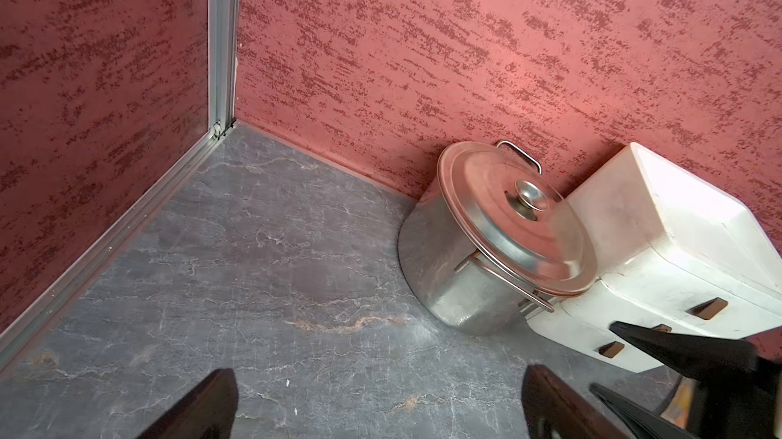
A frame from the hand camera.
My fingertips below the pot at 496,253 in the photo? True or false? True.
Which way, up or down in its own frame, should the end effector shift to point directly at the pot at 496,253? Down.
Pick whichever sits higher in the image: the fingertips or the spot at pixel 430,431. The fingertips.
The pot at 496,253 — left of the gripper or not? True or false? False.
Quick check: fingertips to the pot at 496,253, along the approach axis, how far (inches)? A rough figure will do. 9 in.
